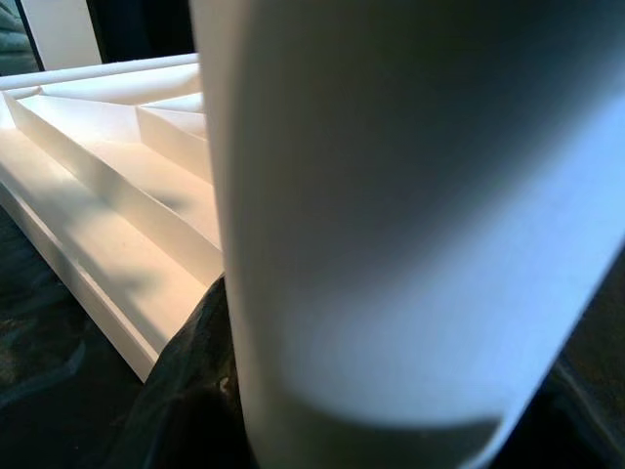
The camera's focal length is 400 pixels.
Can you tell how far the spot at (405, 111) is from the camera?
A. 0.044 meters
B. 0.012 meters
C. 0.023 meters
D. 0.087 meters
A
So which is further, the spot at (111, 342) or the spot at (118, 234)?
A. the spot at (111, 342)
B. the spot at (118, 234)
B
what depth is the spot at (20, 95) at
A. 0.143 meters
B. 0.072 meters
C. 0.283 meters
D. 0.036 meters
C
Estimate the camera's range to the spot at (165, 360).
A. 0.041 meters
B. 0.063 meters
B
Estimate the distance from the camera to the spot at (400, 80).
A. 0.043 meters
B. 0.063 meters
A
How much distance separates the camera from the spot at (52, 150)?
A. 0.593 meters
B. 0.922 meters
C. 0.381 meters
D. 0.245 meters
D
